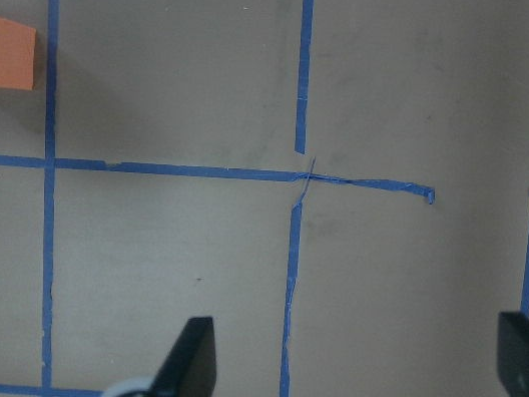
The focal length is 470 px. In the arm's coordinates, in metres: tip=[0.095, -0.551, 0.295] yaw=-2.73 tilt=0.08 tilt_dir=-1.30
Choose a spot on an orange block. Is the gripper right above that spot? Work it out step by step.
Orange block: at (14, 38)
Going straight down, the gripper lands at: (330, 209)
Offset right in the image ≈ -0.280 m
Offset up in the image ≈ 0.164 m
Image right, in the arm's axes = (cos(yaw), sin(yaw)) = (cos(-2.73), sin(-2.73)) = (-0.916, -0.400)
Image up, in the arm's axes = (-sin(yaw), cos(yaw)) = (0.400, -0.916)
Move = offset right × image right + offset up × image up = -0.280 × (-0.916, -0.400) + 0.164 × (0.400, -0.916) = (0.322, -0.038) m
New position = tip + move = (0.095, -0.551) + (0.322, -0.038) = (0.417, -0.589) m
Length of the move = √(0.322² + (-0.038)²) = 0.324 m
Lined up (within 0.02 m)? 0.324 ≥ 0.02, so no
